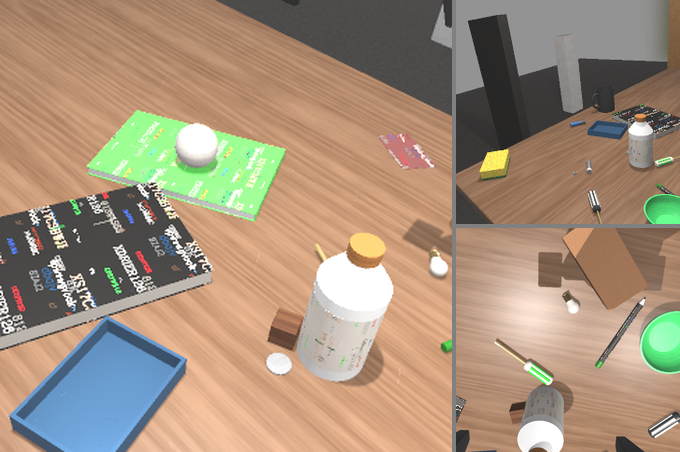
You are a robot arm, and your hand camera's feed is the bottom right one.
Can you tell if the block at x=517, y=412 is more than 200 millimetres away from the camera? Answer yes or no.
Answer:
yes
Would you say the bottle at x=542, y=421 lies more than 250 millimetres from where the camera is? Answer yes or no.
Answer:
yes
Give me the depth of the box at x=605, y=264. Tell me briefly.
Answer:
The box at x=605, y=264 is at a depth of 339 millimetres.
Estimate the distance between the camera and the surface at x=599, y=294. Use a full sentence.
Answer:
The z-distance from the camera to the surface at x=599, y=294 is 351 millimetres.
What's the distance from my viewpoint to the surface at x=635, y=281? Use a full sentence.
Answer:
The photo places the surface at x=635, y=281 at a depth of 346 millimetres.
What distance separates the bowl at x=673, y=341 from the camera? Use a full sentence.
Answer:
The distance between the lens and the bowl at x=673, y=341 is 437 millimetres.
